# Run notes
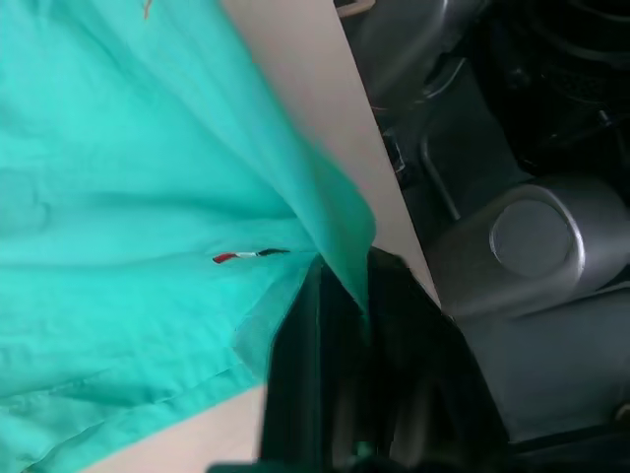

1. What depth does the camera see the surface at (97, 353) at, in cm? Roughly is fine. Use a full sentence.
The estimated depth of the surface at (97, 353) from the camera is 17 cm.
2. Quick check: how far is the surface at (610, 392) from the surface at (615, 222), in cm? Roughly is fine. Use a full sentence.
The straight-line distance between the surface at (610, 392) and the surface at (615, 222) is 73 cm.
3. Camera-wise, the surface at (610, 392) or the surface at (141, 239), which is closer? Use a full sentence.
Comparing the surface at (610, 392) and the surface at (141, 239), the smaller distance from the camera belongs to the surface at (141, 239).
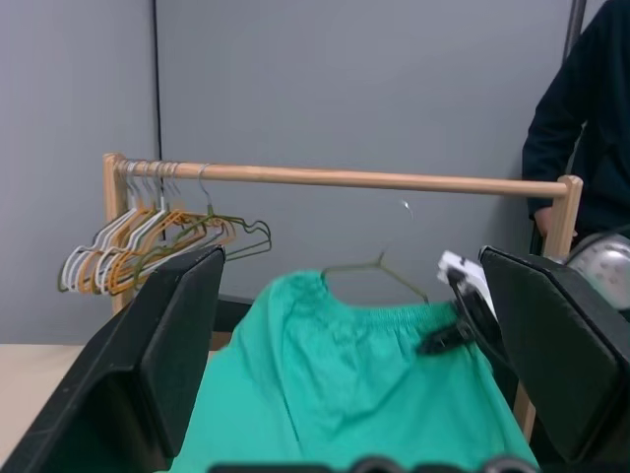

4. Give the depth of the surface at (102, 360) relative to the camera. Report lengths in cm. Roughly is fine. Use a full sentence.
The z-distance from the camera to the surface at (102, 360) is 6 cm.
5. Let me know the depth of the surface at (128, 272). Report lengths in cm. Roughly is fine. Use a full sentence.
Looking through the camera, the surface at (128, 272) is about 58 cm away.
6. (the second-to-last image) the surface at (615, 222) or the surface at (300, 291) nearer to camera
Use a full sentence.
Comparing the surface at (615, 222) and the surface at (300, 291), the smaller distance from the camera belongs to the surface at (300, 291).
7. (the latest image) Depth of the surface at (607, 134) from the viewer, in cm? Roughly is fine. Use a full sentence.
From where the picture was taken, the surface at (607, 134) is about 80 cm away.
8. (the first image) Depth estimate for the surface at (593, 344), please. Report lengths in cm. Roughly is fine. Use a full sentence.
In camera coordinates, the surface at (593, 344) has a depth of 83 cm.
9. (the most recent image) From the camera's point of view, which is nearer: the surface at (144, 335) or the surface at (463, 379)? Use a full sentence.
Out of the surface at (144, 335) and the surface at (463, 379), closest to the camera is the surface at (144, 335).
